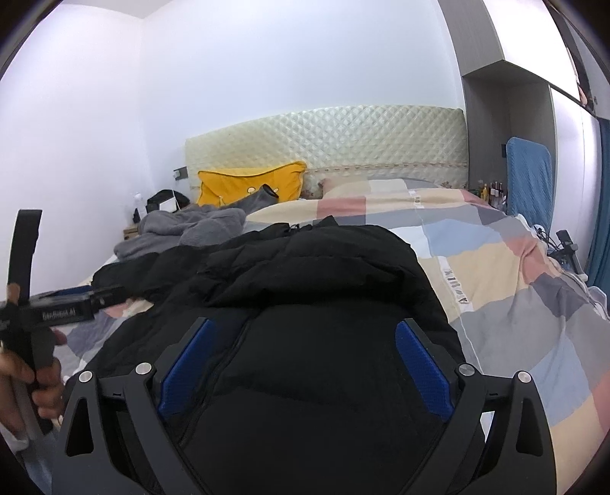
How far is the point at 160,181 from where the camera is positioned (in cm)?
152.8

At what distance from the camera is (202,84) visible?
45.64 inches

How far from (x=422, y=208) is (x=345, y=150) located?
589 mm

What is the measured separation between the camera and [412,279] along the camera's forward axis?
31.5 cm

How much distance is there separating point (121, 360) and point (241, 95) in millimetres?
1470

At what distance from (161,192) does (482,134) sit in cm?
223.3

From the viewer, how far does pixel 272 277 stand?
33.7cm

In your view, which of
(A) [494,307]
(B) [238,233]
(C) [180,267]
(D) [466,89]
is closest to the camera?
(A) [494,307]

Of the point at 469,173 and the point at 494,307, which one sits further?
the point at 469,173

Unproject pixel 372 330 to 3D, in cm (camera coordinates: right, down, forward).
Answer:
(9.2, 10.2, 29.0)

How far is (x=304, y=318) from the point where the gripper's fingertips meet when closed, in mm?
183

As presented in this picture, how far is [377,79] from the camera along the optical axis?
1004 mm

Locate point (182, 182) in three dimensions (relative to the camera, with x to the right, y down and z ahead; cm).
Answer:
(-88.2, -52.5, 150.0)

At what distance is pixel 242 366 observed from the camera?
223 millimetres

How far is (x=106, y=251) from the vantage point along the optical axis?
1.141 metres

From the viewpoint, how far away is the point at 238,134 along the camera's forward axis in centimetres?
120.7

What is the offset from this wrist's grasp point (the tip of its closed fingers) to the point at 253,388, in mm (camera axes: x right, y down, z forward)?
(-50, 96, 70)

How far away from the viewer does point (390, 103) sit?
41.48 inches

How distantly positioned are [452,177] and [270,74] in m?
1.221

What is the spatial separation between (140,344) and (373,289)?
37.9 centimetres

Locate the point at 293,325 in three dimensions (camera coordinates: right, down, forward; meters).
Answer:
(-0.012, 0.093, 0.293)

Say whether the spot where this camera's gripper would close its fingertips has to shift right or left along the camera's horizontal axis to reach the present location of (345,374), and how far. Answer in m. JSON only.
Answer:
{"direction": "right", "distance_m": 0.045}

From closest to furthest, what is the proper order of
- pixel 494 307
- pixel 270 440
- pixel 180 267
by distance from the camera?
pixel 270 440
pixel 494 307
pixel 180 267

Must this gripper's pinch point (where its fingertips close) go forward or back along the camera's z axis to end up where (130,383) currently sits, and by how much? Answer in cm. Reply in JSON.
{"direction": "back", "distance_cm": 7.4}

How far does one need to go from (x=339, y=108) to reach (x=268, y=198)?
63.4 centimetres

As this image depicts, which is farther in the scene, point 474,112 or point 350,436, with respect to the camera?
point 474,112

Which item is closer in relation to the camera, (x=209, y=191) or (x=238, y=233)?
(x=238, y=233)
